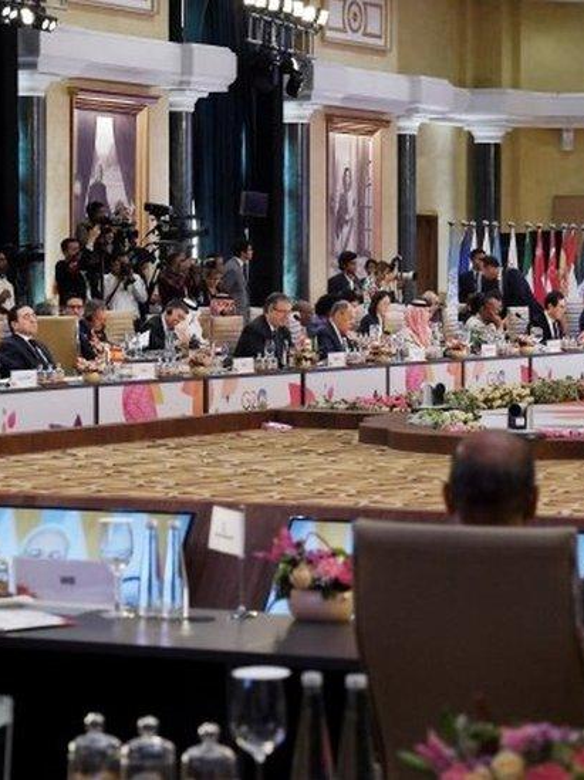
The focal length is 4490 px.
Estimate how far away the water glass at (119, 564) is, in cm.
859.3
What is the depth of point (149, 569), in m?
8.89
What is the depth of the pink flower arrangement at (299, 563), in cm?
865.7
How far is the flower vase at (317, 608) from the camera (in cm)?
861.4
